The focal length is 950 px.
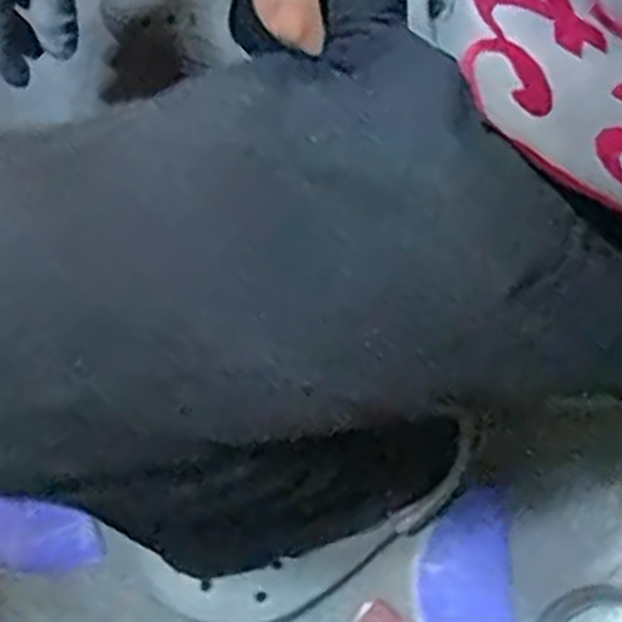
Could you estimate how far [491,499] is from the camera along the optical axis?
0.73 m

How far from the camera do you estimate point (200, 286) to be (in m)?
0.39

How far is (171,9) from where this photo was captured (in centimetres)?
79.3

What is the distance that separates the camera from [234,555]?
2.213 feet

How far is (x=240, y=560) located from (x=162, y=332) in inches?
13.46

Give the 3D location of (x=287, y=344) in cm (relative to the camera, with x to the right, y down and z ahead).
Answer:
(-0.9, 1.4, 39.4)

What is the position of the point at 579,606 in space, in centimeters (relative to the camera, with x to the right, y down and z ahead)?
(19.6, 21.5, 70.6)

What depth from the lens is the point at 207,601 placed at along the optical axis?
69.8 cm

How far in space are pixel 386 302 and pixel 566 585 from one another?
0.41 meters

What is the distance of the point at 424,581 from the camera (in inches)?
28.41

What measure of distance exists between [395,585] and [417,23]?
44.0 centimetres

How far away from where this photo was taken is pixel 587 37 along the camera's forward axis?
36.0 cm

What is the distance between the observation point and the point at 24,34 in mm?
626

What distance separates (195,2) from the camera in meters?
0.79

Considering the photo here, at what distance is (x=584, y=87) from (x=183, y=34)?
1.640 feet

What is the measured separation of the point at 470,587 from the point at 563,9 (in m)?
0.48

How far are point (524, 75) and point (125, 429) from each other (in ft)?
0.69

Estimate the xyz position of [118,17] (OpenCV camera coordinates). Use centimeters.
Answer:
(-16.3, -24.8, 79.7)
